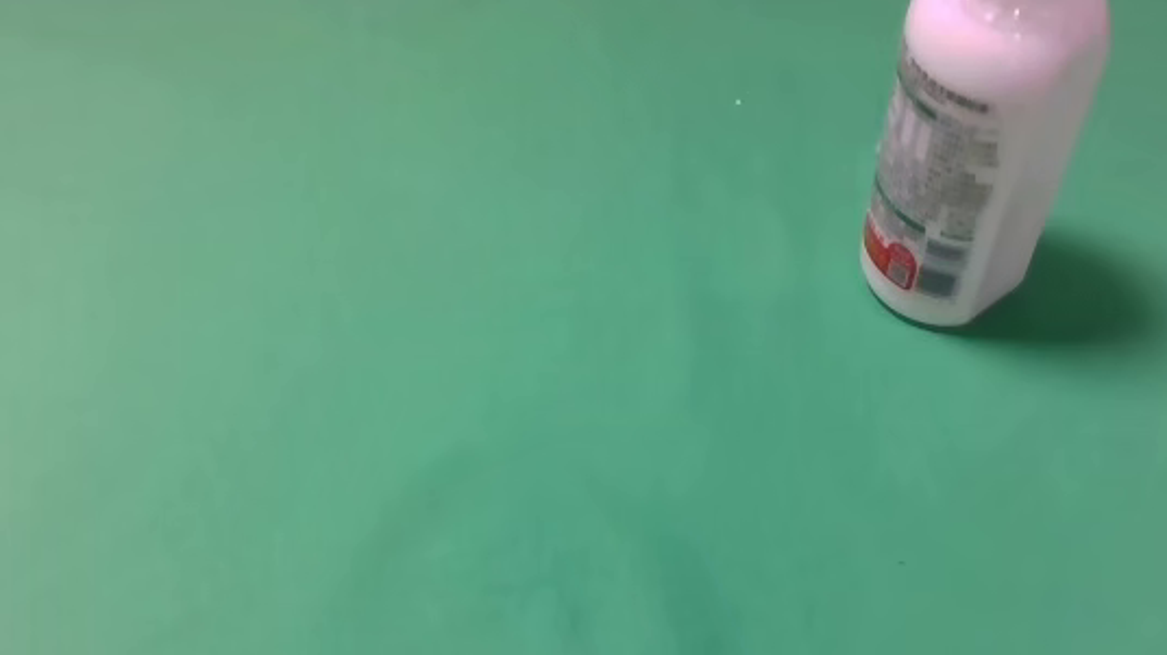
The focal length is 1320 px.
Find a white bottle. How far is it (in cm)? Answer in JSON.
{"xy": [1004, 53], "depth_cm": 35.5}
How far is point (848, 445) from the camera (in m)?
0.425
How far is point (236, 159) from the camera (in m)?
0.480
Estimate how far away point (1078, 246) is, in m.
0.476
